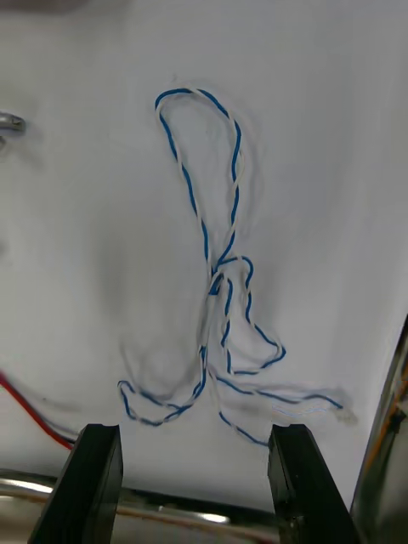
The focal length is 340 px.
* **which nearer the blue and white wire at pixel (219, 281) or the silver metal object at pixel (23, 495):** the blue and white wire
